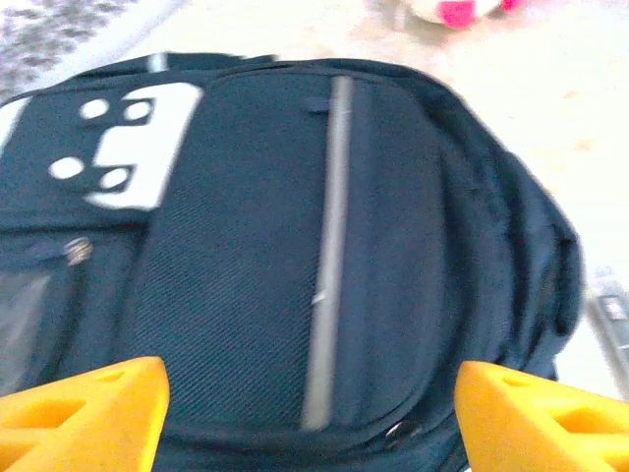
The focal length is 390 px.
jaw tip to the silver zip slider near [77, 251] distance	20.9 cm
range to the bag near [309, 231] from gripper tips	12.5 cm
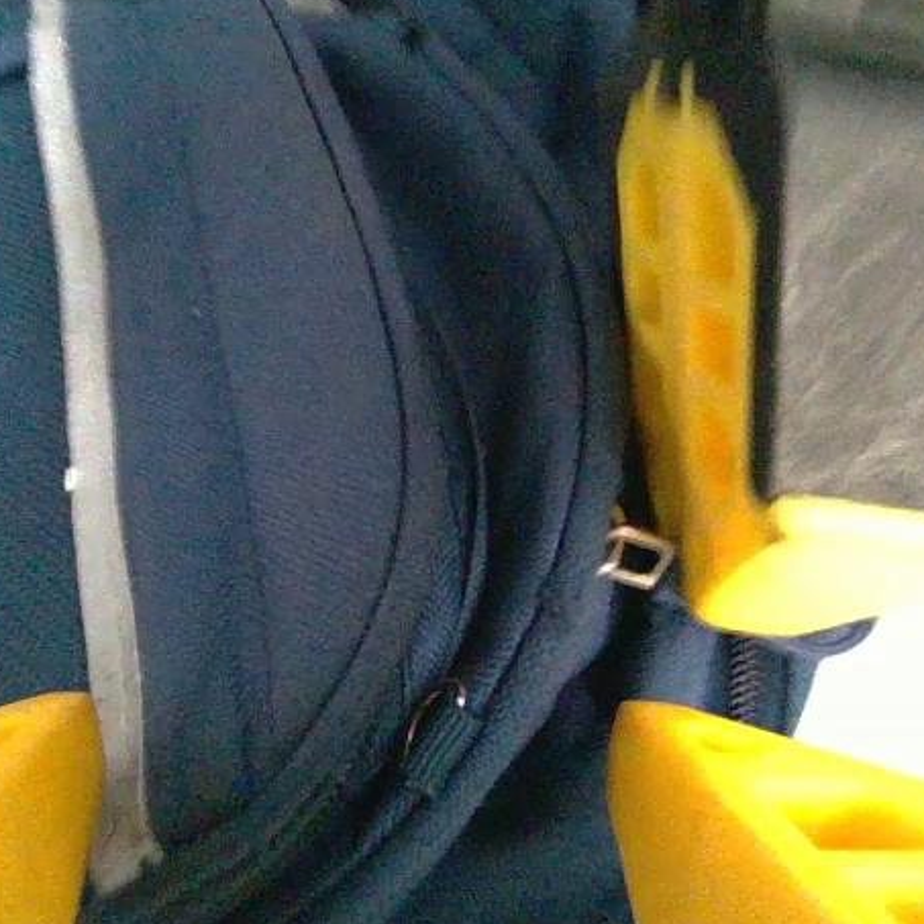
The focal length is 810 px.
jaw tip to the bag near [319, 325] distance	6.0 cm
